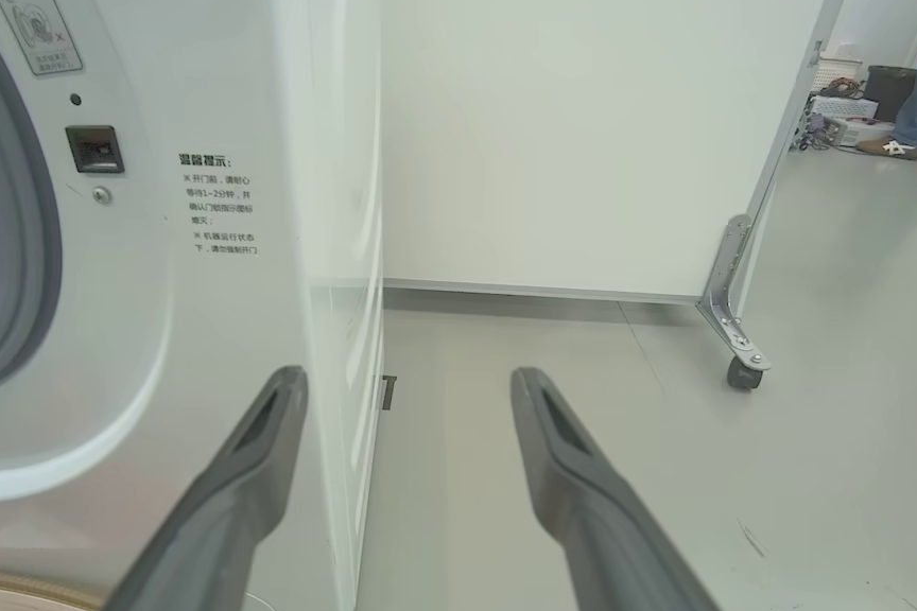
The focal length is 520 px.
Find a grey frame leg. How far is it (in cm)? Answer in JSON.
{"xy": [749, 365], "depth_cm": 72.7}
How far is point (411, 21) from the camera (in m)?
0.66
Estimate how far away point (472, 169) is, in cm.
76.0
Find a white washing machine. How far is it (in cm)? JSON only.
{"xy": [46, 140], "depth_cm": 21.3}
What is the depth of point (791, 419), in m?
0.70
